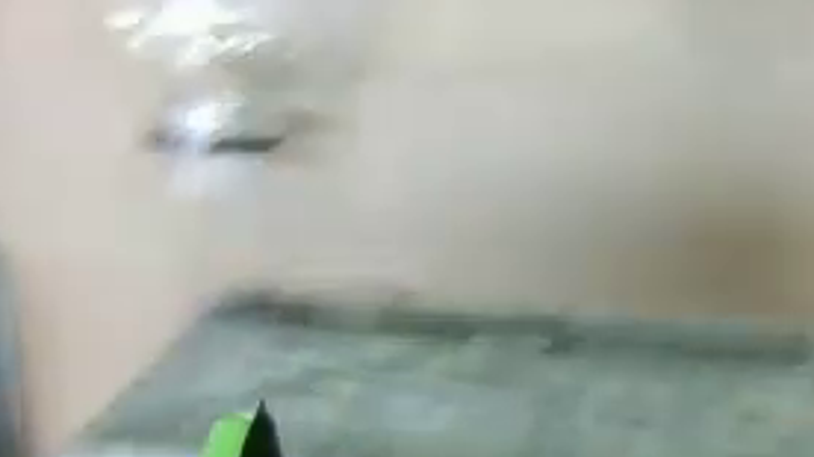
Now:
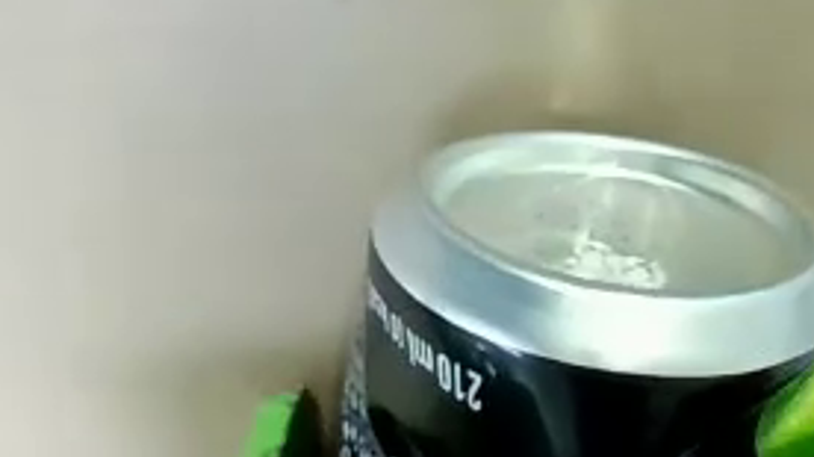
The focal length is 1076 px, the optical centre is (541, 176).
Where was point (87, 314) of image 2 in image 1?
out of view
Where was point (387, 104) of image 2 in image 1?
out of view
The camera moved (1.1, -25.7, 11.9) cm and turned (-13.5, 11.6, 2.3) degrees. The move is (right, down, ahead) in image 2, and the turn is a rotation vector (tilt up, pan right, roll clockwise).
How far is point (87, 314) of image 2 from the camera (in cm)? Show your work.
Match in image 1: out of view, so can't triangulate
Estimated depth ≈ 13.3 cm
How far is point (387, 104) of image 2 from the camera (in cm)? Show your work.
Match in image 1: out of view, so can't triangulate
Estimated depth ≈ 12.7 cm
